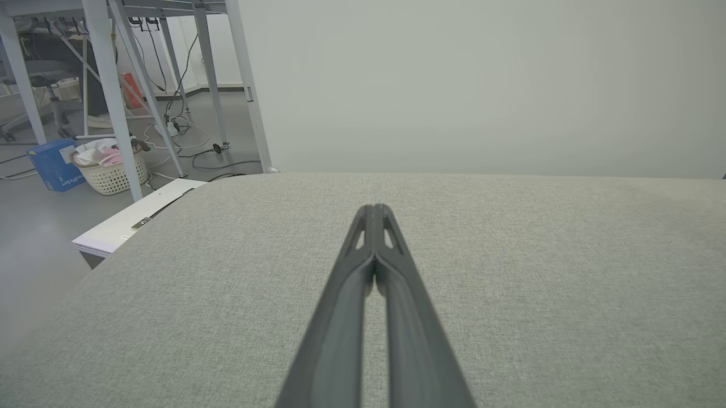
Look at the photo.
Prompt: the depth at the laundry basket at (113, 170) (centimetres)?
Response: 111.0 centimetres

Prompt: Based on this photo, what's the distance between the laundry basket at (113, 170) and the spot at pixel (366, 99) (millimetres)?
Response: 1158 millimetres

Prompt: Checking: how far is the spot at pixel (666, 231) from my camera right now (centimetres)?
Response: 30.5 centimetres

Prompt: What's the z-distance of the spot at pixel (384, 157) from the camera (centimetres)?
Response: 69.9 centimetres

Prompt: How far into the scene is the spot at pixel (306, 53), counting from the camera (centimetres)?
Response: 59.3 centimetres

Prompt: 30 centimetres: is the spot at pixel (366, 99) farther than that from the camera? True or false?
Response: true

